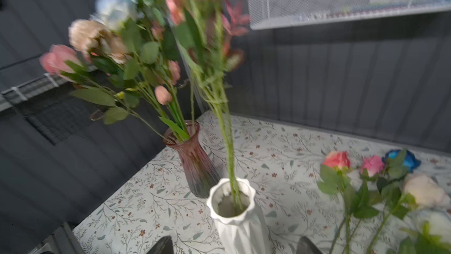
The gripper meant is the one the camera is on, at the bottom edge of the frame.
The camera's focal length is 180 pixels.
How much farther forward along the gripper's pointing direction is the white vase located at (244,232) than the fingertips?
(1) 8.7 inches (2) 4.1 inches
(2)
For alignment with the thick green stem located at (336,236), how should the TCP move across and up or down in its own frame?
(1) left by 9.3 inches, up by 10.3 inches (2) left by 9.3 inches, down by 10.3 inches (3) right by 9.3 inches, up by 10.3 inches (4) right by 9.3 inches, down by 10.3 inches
(4)
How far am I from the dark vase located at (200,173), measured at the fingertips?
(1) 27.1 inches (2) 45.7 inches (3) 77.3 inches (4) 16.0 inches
(4)
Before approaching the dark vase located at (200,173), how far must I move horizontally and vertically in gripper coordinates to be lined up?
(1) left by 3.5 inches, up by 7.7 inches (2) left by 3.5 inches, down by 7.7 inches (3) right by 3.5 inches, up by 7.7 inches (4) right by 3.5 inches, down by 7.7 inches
(2)
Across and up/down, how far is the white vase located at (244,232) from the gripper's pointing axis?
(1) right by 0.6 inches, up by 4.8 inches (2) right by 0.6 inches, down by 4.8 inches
(2)
